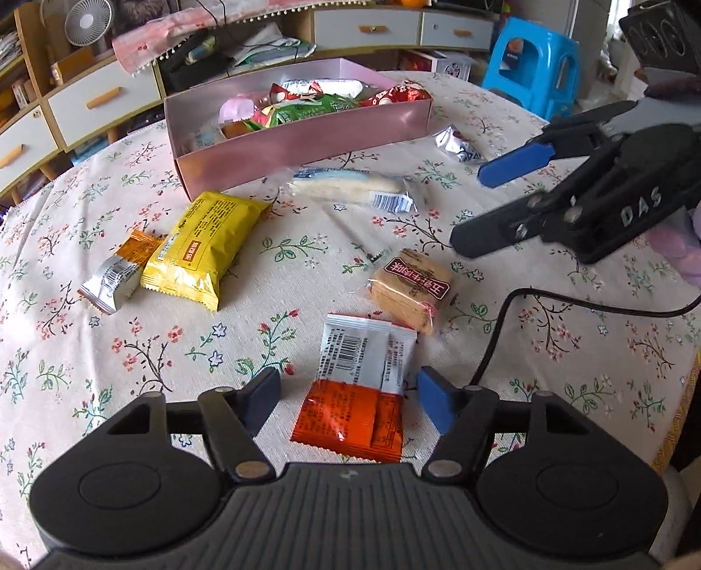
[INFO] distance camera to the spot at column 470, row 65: 117.6 cm
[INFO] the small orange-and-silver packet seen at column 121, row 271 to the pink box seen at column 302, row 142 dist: 17.7 cm
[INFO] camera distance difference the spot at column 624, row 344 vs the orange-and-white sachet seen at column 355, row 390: 2.6 cm
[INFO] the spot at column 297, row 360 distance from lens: 16.8 cm
